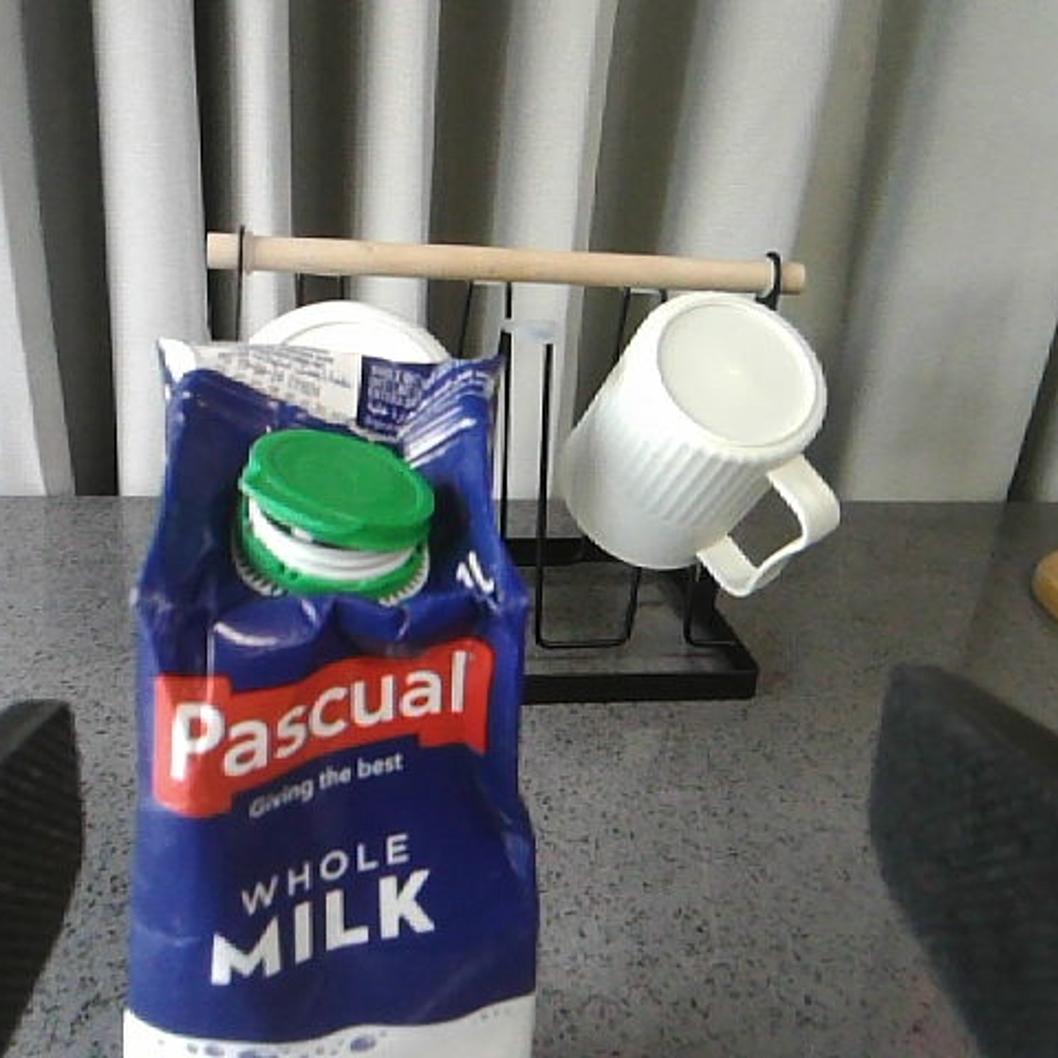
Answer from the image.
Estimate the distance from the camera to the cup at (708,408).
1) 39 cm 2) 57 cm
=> 1)
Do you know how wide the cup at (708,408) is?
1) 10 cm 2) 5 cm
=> 1)
